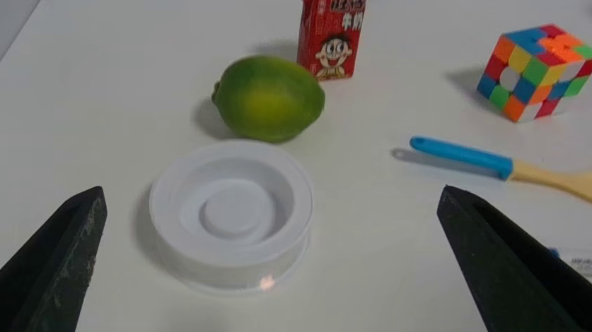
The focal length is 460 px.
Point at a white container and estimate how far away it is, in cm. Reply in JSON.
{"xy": [233, 192], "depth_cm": 31.5}
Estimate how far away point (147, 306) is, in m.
0.279
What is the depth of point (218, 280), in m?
0.280
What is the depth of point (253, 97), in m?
0.332
